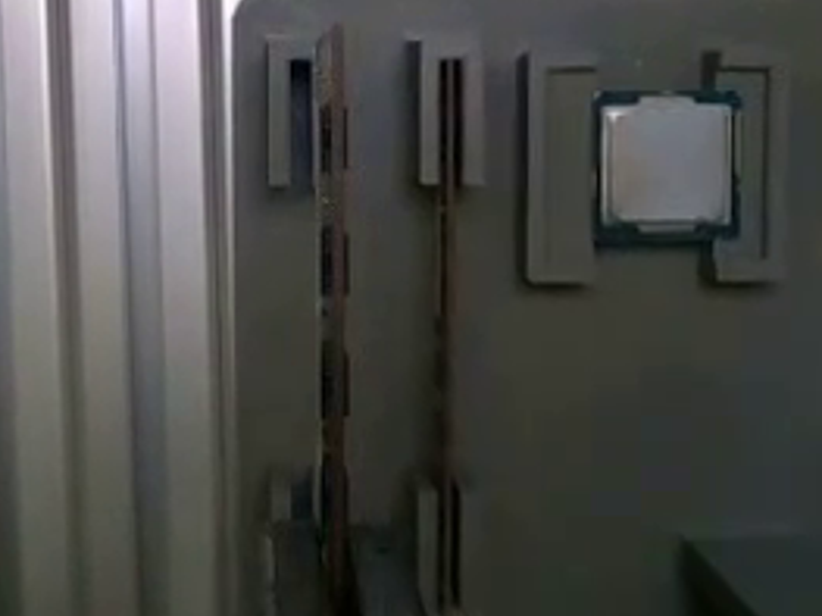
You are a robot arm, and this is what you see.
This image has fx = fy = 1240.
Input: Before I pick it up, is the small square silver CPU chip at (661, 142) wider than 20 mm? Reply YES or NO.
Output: YES
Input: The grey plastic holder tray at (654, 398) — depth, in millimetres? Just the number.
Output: 318
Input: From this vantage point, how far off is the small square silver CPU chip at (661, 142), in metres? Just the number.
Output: 0.302
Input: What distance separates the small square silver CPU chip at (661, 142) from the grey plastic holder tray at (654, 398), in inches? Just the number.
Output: 2.7
